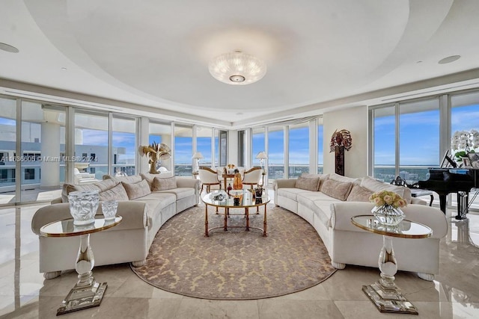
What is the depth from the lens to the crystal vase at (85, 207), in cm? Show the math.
Edges: (83, 190), (83, 225)
Physical size across the line of sight ≈ 29.3 cm
Apparent size = 225 − 190 = 35 px
Focal length ≈ 220 px
Distance from the camera = focal length × physical size ÷ apparent size = 220 × 29.3 ÷ 35 = 184.2 cm
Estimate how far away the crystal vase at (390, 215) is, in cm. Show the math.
Edges: (372, 214), (405, 215)
Physical size across the line of sight ≈ 28.0 cm
Apparent size = √((405 − 372)² + (215 − 214)²) = 33 px
Distance from the camera = focal length × physical size ÷ apparent size = 220 × 28.0 ÷ 33 = 186.7 cm
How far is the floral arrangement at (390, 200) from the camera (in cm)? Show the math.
Edges: (370, 199), (406, 201)
Physical size across the line of sight ≈ 30.8 cm
Apparent size = √((406 − 370)² + (201 − 199)²) = 36 px
Distance from the camera = focal length × physical size ÷ apparent size = 220 × 30.8 ÷ 36 = 188.2 cm
